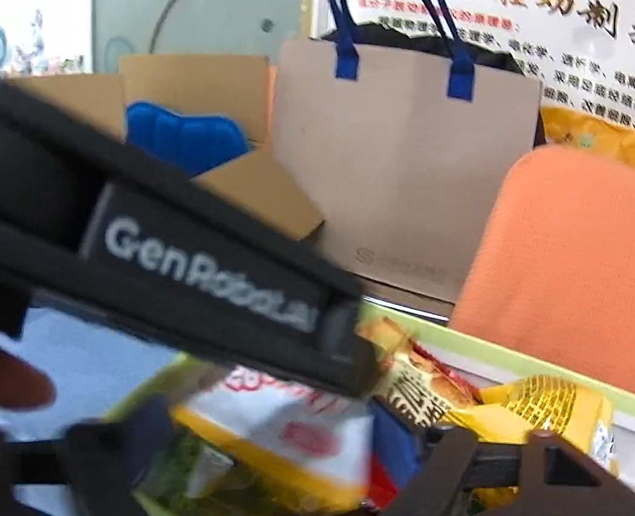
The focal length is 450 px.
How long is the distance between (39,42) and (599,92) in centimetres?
191.0

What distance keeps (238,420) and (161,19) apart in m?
1.317

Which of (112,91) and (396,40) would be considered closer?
(112,91)

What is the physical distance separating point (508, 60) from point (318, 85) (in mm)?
325

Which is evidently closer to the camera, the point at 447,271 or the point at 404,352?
the point at 404,352

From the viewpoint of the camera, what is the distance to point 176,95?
776 millimetres

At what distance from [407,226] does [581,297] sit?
301 mm

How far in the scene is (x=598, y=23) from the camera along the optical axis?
2.071 ft

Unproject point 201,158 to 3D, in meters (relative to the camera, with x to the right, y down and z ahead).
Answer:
(-0.202, -0.178, 0.769)

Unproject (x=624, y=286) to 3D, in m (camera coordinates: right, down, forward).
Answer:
(0.393, 0.027, 0.477)

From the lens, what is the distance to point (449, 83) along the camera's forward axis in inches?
24.35

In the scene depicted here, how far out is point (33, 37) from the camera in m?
1.455

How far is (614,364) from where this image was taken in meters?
0.486

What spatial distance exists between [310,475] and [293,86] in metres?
0.688

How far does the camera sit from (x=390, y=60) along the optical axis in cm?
64.0

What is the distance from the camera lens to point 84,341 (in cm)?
32.1

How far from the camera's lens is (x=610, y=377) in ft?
1.602

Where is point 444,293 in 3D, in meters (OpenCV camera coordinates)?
(0.210, 0.055, 0.725)

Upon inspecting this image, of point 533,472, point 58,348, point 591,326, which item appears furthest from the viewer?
point 591,326

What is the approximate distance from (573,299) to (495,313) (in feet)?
0.349

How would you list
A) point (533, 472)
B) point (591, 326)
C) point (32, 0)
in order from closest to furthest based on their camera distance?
point (533, 472) → point (591, 326) → point (32, 0)

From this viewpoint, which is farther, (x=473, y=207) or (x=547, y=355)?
(x=473, y=207)

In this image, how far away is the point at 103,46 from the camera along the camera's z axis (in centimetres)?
127.6
